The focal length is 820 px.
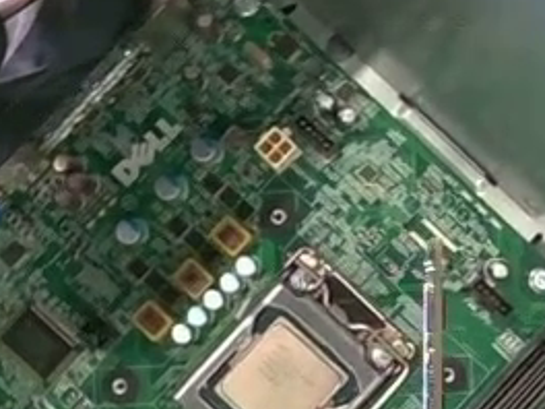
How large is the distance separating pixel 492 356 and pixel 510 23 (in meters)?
0.14

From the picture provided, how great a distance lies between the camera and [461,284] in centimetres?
26.1

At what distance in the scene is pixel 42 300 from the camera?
27.6 centimetres

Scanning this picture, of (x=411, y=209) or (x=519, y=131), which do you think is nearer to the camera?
(x=519, y=131)

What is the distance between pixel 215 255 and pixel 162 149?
3.9 cm

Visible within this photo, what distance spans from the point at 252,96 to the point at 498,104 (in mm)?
98

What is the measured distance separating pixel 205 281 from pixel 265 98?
63 millimetres

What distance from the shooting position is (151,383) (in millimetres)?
270

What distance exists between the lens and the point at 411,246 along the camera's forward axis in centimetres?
26.5

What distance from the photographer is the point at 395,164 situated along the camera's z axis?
268 millimetres

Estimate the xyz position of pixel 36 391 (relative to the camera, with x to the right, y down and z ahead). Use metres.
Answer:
(-0.076, 0.061, 0.273)

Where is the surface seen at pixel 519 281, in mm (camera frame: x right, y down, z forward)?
(81, 25, 260)

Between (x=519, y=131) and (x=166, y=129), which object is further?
(x=166, y=129)

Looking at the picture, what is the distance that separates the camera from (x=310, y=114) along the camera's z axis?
0.896 feet

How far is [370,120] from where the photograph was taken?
27.0 centimetres

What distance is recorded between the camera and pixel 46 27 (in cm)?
22.0

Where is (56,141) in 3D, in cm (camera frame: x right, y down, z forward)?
(-6.9, -2.0, 28.1)

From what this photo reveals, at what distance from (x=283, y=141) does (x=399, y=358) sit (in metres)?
0.08

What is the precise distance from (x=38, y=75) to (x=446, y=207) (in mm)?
128

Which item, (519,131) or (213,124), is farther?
(213,124)

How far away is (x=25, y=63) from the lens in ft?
0.73
